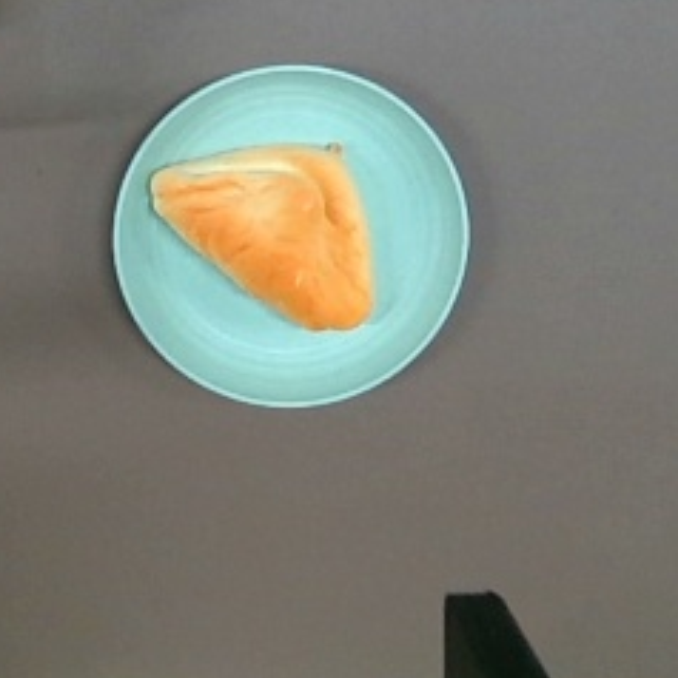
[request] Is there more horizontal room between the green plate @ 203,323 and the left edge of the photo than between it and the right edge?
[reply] no
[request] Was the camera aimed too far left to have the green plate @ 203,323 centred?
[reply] no
